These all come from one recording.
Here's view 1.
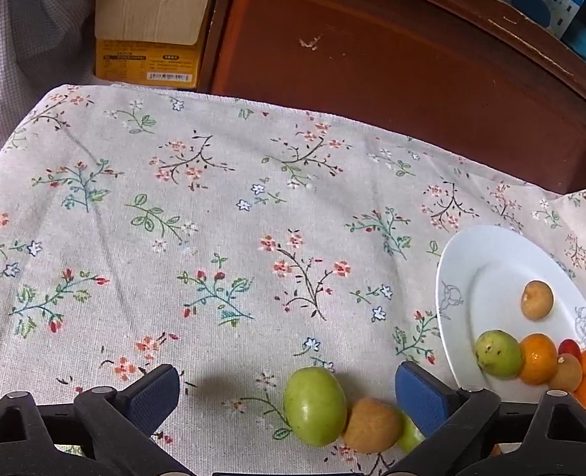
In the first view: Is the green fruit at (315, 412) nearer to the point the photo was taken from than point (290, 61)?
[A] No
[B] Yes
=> B
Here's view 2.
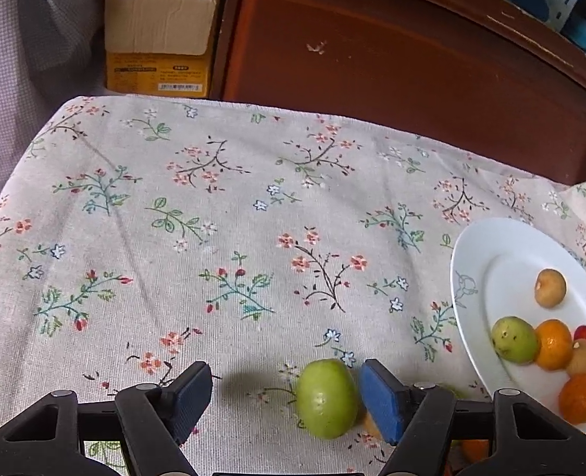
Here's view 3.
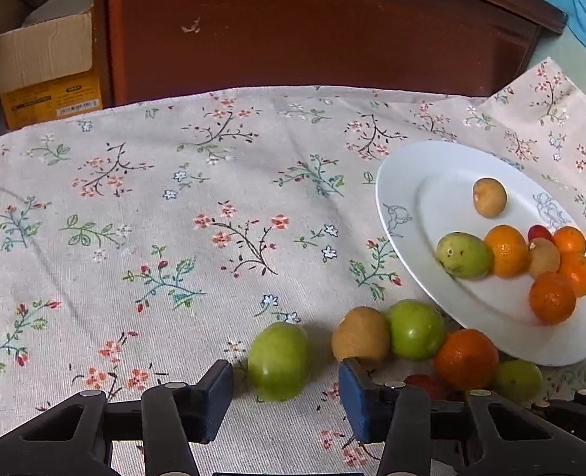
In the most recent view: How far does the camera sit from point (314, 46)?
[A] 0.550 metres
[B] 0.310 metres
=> B
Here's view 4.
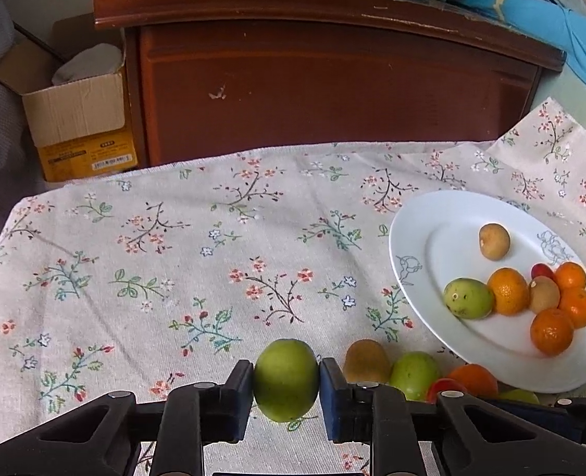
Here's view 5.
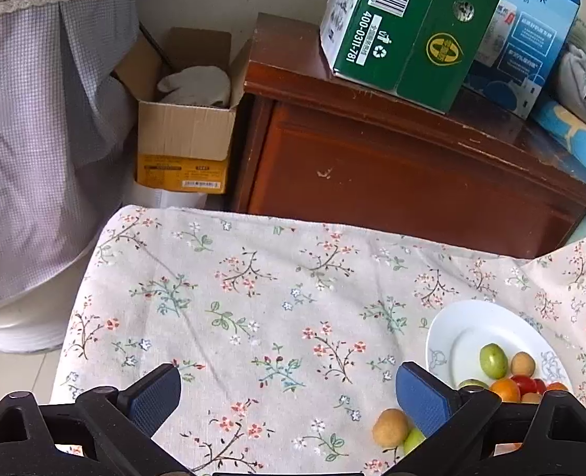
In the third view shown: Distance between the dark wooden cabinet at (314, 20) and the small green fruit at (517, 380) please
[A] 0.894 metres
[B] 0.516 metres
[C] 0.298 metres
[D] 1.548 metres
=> C
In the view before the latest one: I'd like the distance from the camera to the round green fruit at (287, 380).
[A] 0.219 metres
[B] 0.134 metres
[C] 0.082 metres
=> B
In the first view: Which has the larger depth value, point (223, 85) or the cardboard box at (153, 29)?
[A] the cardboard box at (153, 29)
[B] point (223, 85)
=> A
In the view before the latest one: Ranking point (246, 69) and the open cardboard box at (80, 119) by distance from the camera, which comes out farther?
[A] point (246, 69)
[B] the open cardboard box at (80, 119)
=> B
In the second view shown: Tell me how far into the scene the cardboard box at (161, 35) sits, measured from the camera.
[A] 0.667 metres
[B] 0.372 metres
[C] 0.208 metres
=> B
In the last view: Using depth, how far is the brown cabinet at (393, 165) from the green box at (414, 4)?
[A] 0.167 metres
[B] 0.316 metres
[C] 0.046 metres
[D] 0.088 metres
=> A
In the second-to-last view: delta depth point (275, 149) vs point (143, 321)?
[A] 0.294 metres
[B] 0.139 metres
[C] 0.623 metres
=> B
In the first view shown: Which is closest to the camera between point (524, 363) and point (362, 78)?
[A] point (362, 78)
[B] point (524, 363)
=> B
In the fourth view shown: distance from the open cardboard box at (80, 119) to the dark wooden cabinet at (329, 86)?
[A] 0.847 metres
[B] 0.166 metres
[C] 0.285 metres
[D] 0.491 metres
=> C
